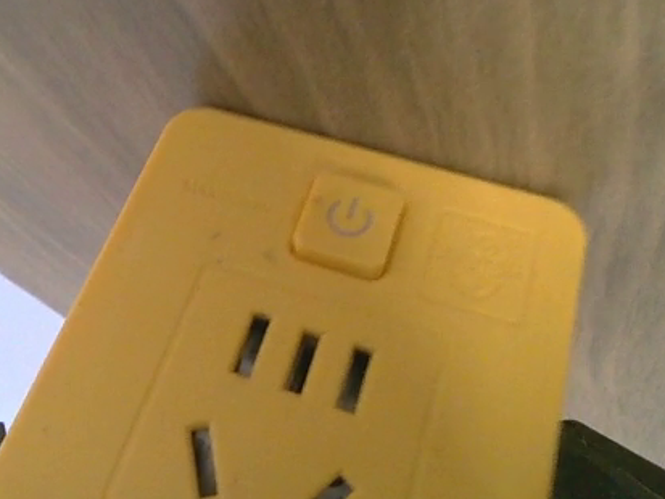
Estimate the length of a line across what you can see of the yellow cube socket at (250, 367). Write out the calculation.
True size ≈ 5.9 cm
Edge pixels: (66, 319), (554, 448)
Size in the image = sqrt((554 - 66)^2 + (448 - 319)^2) = 505 px
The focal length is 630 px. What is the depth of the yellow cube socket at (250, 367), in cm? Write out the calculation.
Depth = focal length * true size / size in the image = 630 * 5.9 / 505 = 7.4 cm
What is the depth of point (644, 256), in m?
0.090
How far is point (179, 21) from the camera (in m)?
0.080
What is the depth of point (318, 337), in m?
0.076
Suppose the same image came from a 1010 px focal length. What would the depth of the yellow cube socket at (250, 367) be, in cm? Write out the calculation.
Depth = focal length * true size / size in the image = 1010 * 5.9 / 505 = 11.8 cm
